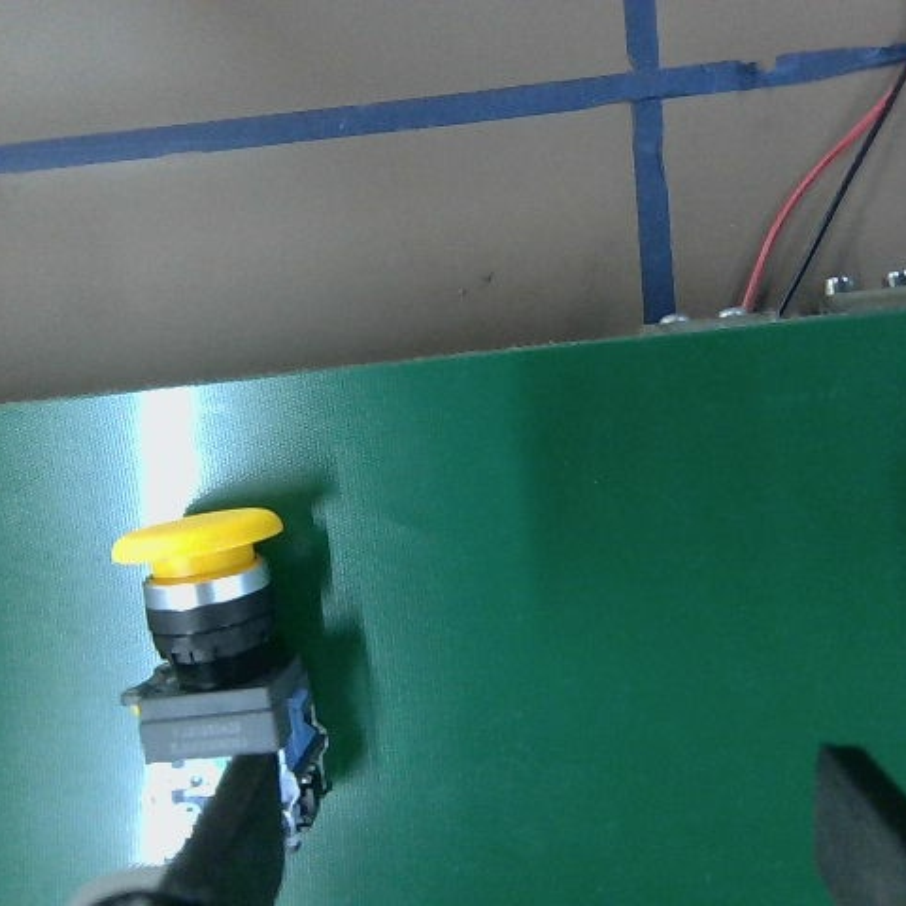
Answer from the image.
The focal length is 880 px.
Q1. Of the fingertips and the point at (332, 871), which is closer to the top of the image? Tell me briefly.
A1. The fingertips are closer to the top edge than the point at (332, 871).

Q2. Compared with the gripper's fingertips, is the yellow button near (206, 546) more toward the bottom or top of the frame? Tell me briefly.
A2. The yellow button near (206, 546) is closer to the top edge than the gripper's fingertips.

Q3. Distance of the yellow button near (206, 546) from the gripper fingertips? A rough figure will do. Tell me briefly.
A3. roughly 0.10 metres

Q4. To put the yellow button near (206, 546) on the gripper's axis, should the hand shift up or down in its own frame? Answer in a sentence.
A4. You'd move up.

